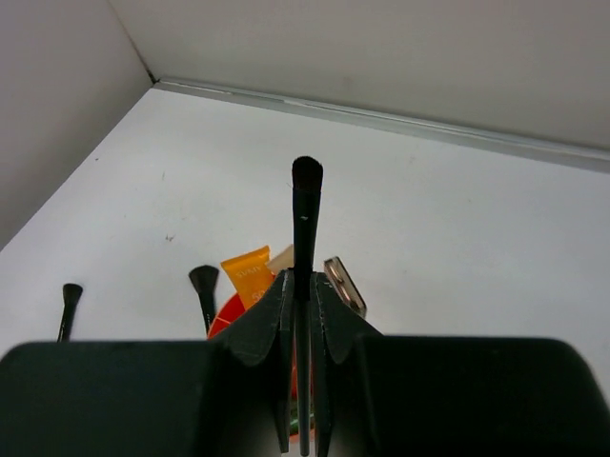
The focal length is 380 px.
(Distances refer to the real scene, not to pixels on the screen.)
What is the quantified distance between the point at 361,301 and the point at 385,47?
1.336 feet

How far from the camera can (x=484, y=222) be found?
46.2 cm

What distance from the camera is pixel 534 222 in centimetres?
44.9

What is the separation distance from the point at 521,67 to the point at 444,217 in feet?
0.690

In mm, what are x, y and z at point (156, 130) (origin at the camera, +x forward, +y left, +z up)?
(703, 273, 181)

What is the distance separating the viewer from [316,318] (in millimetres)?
98

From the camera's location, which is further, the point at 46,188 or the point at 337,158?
the point at 46,188

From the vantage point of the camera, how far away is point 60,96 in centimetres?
70.7

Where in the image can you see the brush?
[306, 209]

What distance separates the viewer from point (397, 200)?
506mm

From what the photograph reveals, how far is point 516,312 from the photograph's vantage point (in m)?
0.397

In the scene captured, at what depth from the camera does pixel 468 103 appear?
54.0cm

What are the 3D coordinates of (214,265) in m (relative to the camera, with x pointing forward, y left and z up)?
(0.509, 0.117, -0.052)

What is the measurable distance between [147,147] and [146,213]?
0.528 ft

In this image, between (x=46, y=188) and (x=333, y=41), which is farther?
(x=46, y=188)

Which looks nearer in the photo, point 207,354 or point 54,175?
point 207,354

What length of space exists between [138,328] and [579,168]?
60.4cm

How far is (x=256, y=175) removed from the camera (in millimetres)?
586
